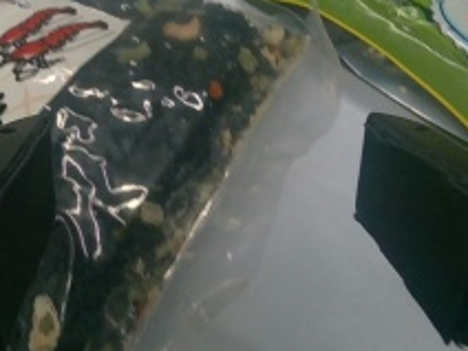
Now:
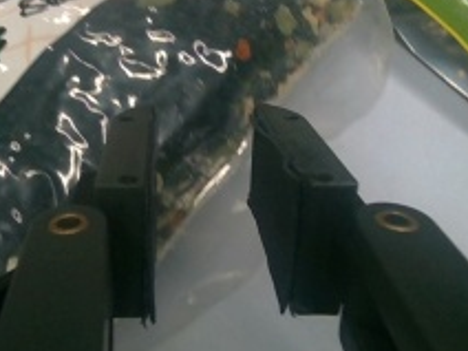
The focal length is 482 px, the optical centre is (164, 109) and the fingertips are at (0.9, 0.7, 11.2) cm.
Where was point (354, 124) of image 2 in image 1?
[318, 142]
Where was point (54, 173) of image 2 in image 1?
[67, 216]
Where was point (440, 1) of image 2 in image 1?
[374, 30]
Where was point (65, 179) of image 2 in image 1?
[76, 220]
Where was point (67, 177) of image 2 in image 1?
[78, 218]
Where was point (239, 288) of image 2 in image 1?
[240, 293]
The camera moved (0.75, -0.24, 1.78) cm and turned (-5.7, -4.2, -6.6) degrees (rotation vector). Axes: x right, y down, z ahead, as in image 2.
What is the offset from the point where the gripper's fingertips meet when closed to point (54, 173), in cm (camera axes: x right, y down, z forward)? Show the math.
Match in image 1: (67, 216)
Lens distortion: small
With the camera's turn undone = (67, 216) rotated by (5.7, 4.2, 6.6) degrees = (96, 156)
Disparity in x = 96 - 54 = 42 px
Pixels from centre = 96 - 164 = -68 px
Depth = (focal length * move right - pixels from centre * move ahead) / disparity = (482 * 0.75 - (-68) * 1.78) / 42 = (361.5 - (-121.04)) / 42 = 482.54 / 42 = 11.5 cm
Right of the camera = (x - centre x) * depth / focal length = (54 - 164) * 11.5 / 482 = -2.6 cm
Down from the camera = (y - centre y) * depth / focal length = (173 - 109) * 11.5 / 482 = 1.5 cm
Offset = (right, down, depth) - fingertips = (-2.6, 1.5, 11.5) - (0.9, 0.7, 11.2) = (-3.5, 0.8, 0.3) cm
If I closed now, would that point be between the fingertips? maybe
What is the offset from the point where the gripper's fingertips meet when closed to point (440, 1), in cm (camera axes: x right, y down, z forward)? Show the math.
Match in image 1: (374, 30)
Lens distortion: small
With the camera's turn undone = (374, 30) rotated by (5.7, 4.2, 6.6) degrees = (433, 4)
Disparity in x = 433 - 440 = -7 px, too small to triangulate
Depth by eye: about 15.3 cm
Right of the camera = (x - centre x) * depth / focal length = (440 - 164) * 15.3 / 482 = 8.8 cm
Down from the camera = (y - centre y) * depth / focal length = (1 - 109) * 15.3 / 482 = -3.4 cm
Offset = (right, down, depth) - fingertips = (8.8, -3.4, 15.3) - (0.9, 0.7, 11.2) = (7.9, -4.1, 4.1) cm
If I closed now, would that point be between the fingertips? no
